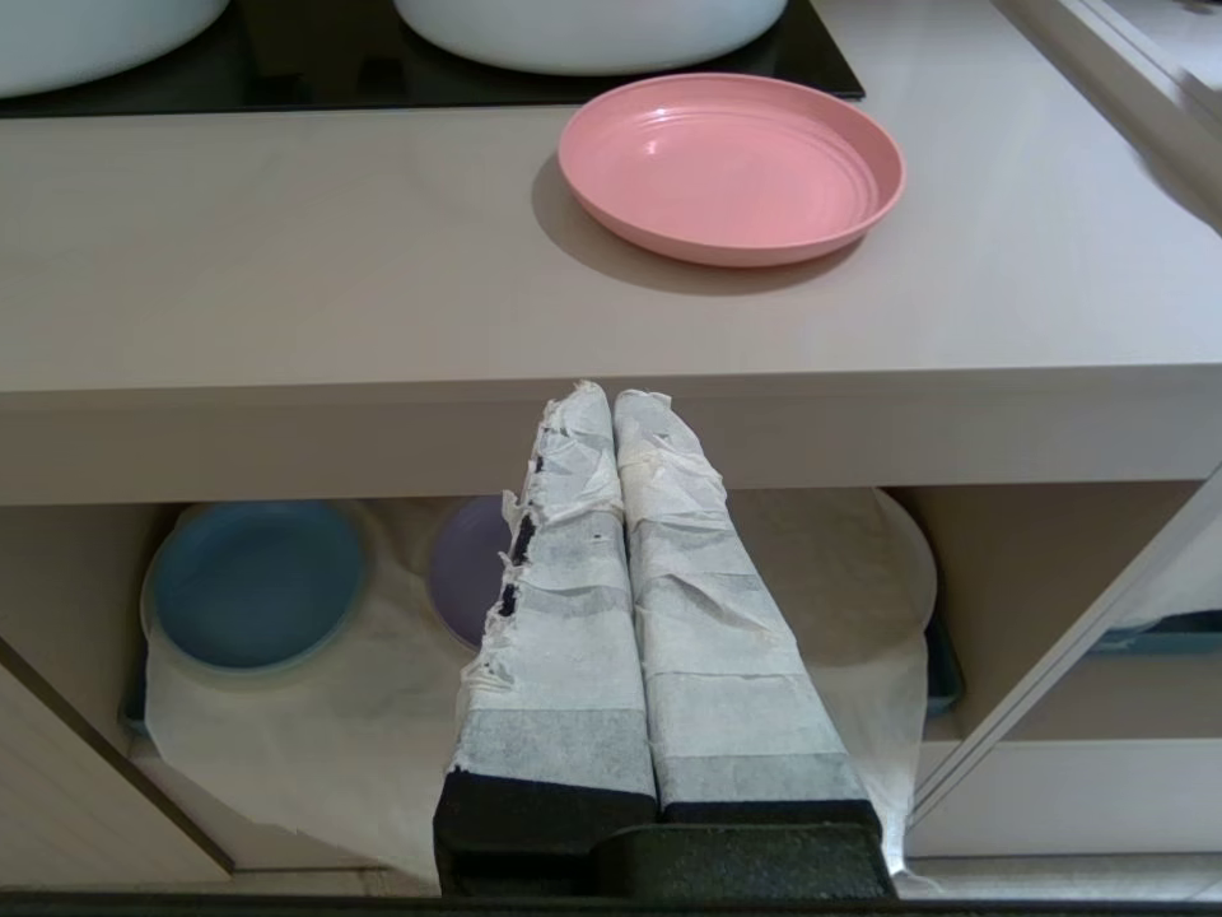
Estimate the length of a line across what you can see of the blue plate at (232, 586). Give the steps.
True size ≈ 19.9 cm
Edge pixels: (150, 586), (360, 586)
Apparent size = 360 − 150 = 210 px
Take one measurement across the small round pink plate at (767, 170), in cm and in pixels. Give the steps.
True size ≈ 20.3 cm
Edge pixels: (561, 170), (904, 170)
Apparent size = 904 − 561 = 343 px
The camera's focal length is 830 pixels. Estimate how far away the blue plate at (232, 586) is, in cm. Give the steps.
Distance = focal length × true size / apparent size = 830 × 19.9 / 210 = 78.7 cm
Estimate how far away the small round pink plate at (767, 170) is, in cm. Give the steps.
Distance = focal length × true size / apparent size = 830 × 20.3 / 343 = 49.1 cm
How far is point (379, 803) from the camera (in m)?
0.747
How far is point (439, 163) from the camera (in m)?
0.532
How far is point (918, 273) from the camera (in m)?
0.453
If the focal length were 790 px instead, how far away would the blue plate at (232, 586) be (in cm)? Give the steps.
Distance = focal length × true size / apparent size = 790 × 19.9 / 210 = 74.9 cm
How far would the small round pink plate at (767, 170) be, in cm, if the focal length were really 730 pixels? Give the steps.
Distance = focal length × true size / apparent size = 730 × 20.3 / 343 = 43.2 cm
